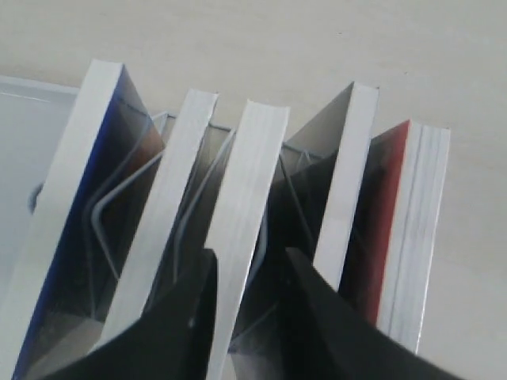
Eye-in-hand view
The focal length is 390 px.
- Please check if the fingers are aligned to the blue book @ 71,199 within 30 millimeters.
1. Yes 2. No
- 2
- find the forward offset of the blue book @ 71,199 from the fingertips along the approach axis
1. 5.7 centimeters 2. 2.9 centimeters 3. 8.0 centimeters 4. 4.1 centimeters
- 2
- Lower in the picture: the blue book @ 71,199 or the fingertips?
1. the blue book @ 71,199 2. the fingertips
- 2
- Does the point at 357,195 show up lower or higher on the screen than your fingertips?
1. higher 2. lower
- 1
